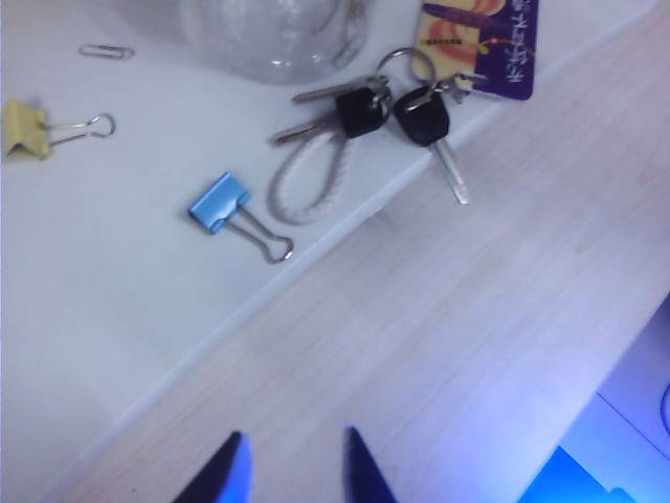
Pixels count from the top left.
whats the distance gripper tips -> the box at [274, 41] About 22.5 cm straight-line.
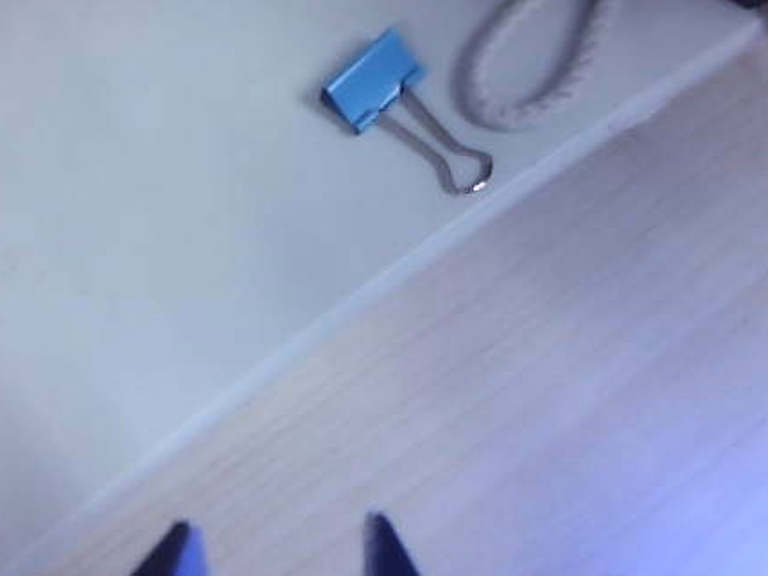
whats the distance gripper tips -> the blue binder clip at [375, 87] About 13.8 cm straight-line.
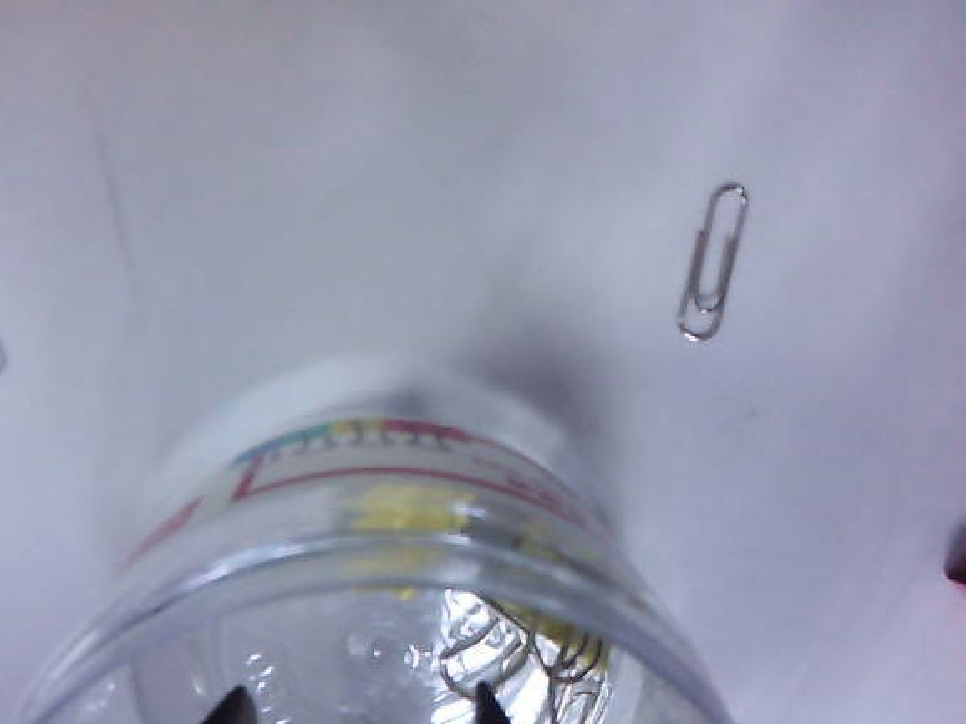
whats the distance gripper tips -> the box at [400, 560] About 4.9 cm straight-line.
